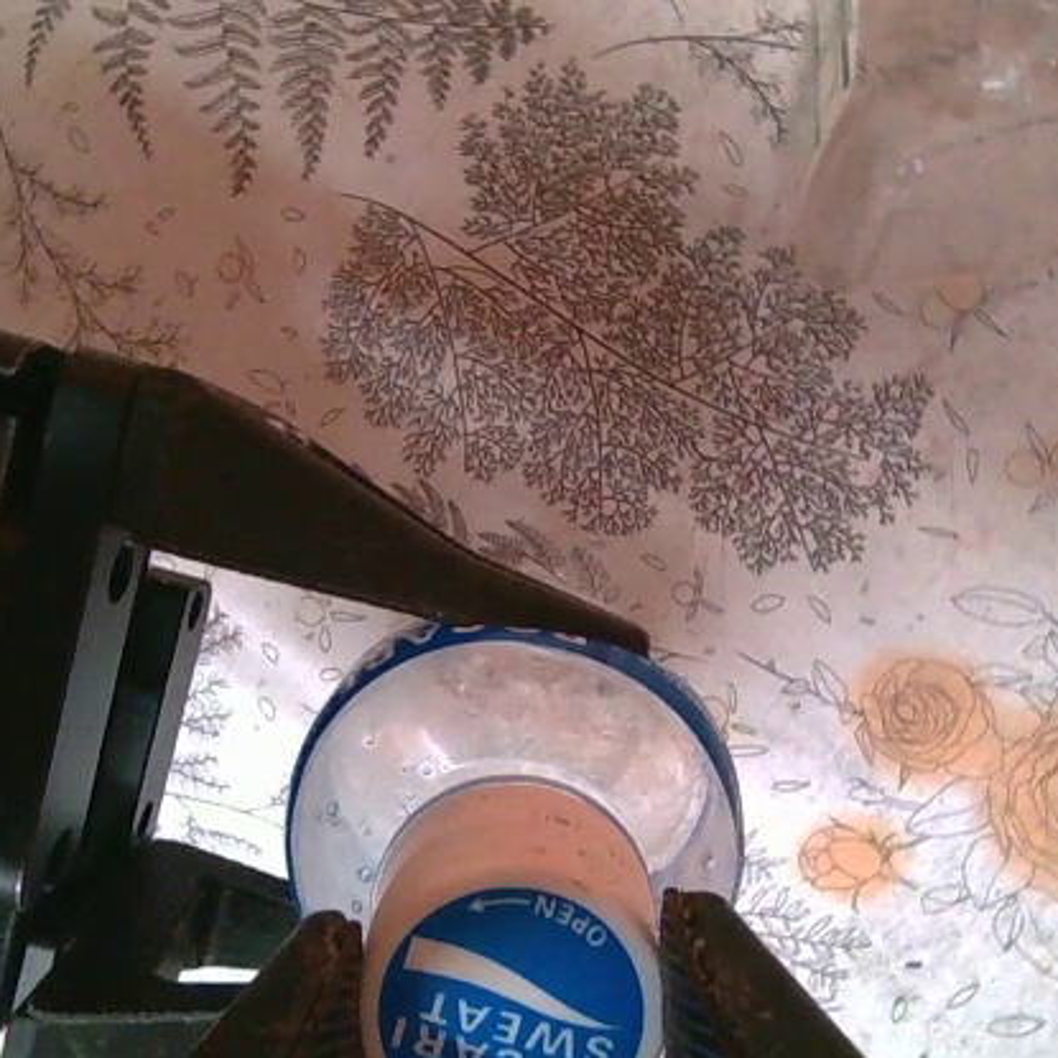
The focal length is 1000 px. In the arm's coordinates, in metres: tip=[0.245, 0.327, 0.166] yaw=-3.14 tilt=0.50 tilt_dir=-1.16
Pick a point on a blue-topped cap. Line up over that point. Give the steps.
Blue-topped cap: pixel (511, 1023)
Where the gripper would land: (509, 953)
Offset right in the picture ≈ 0.002 m
Offset up in the picture ≈ -0.002 m
Picture right, in the arm's axes = (cos(yaw), sin(yaw)) = (cos(-3.14), sin(-3.14)) = (-1.000, -0.002)
Picture up, in the arm's axes = (-sin(yaw), cos(yaw)) = (0.002, -1.000)
Move = offset right × picture right + offset up × picture up = 0.002 × (-1.000, -0.002) + (-0.002) × (0.002, -1.000) = (-0.002, 0.002) m
Target = tip + move = (0.245, 0.327) + (-0.002, 0.002) = (0.243, 0.329) m
Distance to move = √((-0.002)² + 0.002²) = 0.003 m
Lined up to begin with (within 0.02 m)? 0.003 < 0.02, so yes
